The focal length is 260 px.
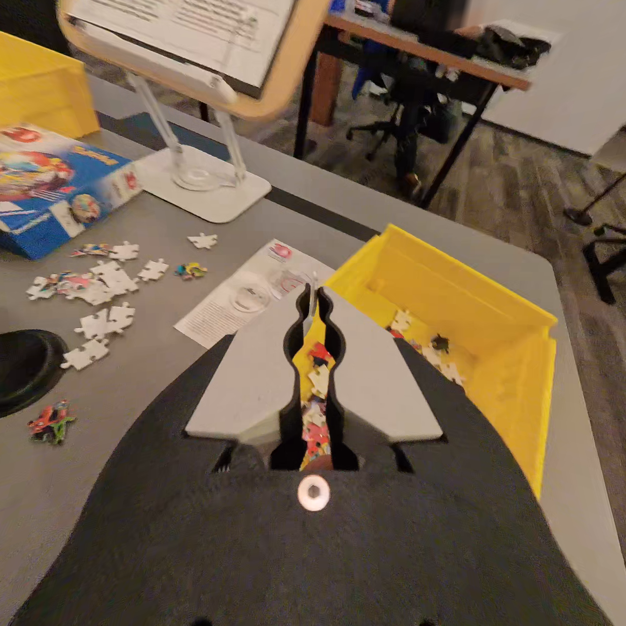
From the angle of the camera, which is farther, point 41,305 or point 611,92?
point 611,92

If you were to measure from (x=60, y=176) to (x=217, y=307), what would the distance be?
0.917 feet

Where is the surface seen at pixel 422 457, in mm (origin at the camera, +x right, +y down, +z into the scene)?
(25, 33, 59)

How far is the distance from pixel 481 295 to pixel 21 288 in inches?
21.02

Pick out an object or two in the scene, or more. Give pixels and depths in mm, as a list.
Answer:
- yellow plastic bin (508,298): 293 mm

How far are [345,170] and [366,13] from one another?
0.832 metres

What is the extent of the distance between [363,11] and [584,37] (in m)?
3.123

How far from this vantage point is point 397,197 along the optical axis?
196.1 cm

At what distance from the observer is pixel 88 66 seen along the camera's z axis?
7.512 ft

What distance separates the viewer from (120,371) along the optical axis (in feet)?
0.885

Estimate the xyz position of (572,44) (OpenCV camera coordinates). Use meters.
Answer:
(2.691, -2.786, 2.728)

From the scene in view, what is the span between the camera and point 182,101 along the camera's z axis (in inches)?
88.48

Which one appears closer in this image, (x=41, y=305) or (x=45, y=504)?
(x=45, y=504)

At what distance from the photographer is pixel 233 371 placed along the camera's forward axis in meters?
0.080

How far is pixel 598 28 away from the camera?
260.1 cm

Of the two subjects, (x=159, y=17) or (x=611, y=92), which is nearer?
(x=159, y=17)

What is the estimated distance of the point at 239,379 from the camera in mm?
78

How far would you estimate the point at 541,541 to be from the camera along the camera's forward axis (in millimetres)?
47
